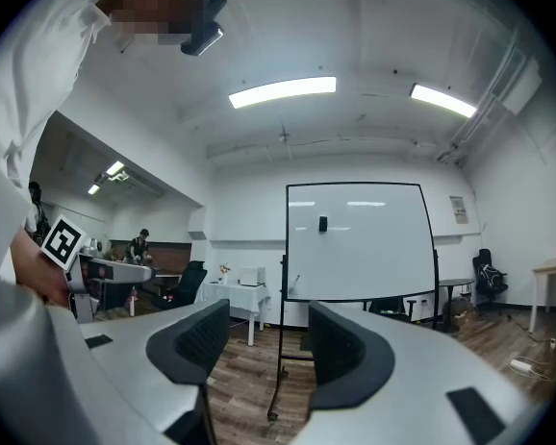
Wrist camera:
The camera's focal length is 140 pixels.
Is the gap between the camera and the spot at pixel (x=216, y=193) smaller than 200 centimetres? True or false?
false
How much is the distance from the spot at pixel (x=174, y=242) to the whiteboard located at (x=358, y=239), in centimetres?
361.8 centimetres
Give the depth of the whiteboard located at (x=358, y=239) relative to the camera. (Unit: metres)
0.997 metres
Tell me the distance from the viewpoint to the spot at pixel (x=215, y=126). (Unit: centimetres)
224.2 centimetres
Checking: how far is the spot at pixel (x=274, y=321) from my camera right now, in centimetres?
212.3 centimetres
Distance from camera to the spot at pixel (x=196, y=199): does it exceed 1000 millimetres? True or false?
true
